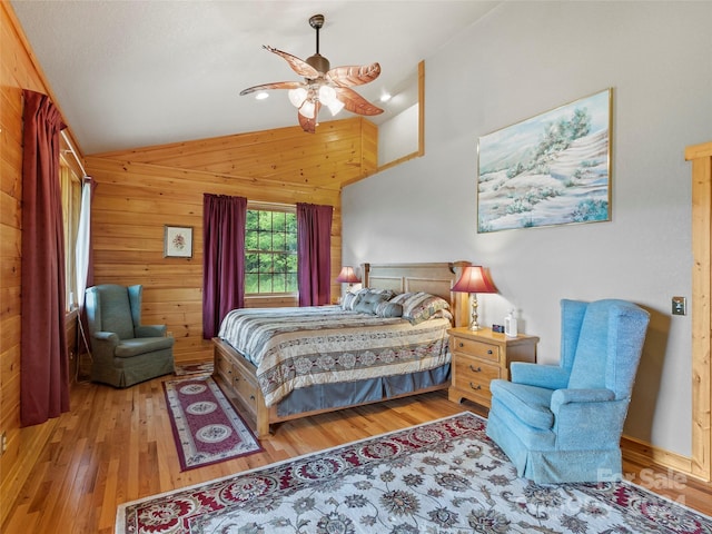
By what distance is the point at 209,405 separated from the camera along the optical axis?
3.40m

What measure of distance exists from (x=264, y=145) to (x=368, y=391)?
3.97m

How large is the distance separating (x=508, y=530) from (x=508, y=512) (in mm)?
143

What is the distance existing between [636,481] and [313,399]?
85.5 inches

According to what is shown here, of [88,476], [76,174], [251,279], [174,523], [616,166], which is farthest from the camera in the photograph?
[251,279]

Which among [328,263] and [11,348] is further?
[328,263]

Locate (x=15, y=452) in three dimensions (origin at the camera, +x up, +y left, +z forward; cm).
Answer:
(-103, 189, 208)

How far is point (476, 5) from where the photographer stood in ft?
11.9

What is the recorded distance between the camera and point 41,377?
2172 millimetres

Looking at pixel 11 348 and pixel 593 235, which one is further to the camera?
pixel 593 235

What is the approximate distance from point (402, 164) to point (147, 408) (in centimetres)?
398

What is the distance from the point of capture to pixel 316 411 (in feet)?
9.90

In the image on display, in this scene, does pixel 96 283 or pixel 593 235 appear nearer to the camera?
pixel 593 235

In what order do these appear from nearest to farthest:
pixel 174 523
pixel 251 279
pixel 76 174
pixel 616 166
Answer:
pixel 174 523 < pixel 616 166 < pixel 76 174 < pixel 251 279

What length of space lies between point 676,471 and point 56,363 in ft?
12.8

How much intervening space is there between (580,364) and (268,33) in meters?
3.39

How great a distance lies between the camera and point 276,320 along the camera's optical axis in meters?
3.51

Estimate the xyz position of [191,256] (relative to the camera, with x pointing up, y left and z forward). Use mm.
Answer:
(142, 2212, 5059)

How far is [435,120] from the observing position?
4414 millimetres

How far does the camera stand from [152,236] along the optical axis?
4.83 metres

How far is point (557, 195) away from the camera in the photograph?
10.1 ft

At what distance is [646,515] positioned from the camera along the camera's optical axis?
75.2 inches

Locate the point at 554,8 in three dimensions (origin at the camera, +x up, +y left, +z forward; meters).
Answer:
(2.17, -1.66, 3.14)
